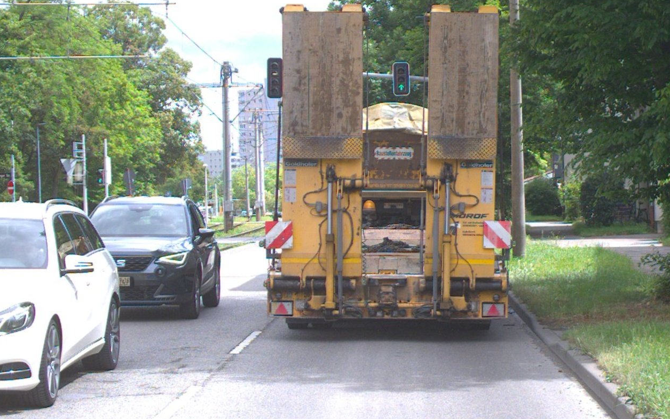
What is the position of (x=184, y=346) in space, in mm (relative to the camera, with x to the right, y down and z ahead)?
(-1565, 1419, 19119)

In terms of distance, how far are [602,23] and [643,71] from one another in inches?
55.1

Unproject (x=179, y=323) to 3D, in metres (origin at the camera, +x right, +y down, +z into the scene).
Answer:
(-1.94, 1.40, 22.77)

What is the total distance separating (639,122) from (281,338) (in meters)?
5.82

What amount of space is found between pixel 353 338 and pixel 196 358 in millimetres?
2863

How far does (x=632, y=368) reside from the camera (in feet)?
45.8

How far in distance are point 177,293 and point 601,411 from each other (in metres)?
10.2

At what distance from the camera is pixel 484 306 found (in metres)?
18.7

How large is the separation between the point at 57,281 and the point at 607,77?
8.37 metres

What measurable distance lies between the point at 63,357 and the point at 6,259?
3.11 meters

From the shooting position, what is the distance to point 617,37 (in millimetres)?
21505

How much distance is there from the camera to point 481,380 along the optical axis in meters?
15.6

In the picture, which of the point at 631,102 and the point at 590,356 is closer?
the point at 590,356

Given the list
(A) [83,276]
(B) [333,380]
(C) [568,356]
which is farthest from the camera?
(C) [568,356]

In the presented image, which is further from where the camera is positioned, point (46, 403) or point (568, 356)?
point (568, 356)

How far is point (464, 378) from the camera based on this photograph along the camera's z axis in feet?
51.7

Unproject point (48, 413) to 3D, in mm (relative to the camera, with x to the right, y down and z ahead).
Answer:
(-2055, 1455, 13173)

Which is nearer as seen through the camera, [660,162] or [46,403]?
[46,403]

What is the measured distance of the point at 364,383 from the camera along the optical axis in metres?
15.3

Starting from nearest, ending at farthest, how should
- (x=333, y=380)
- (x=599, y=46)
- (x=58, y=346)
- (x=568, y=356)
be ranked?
(x=58, y=346), (x=333, y=380), (x=568, y=356), (x=599, y=46)

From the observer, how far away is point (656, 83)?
20323 mm

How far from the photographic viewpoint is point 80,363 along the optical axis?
46.1 feet

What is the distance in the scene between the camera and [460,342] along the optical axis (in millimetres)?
19837
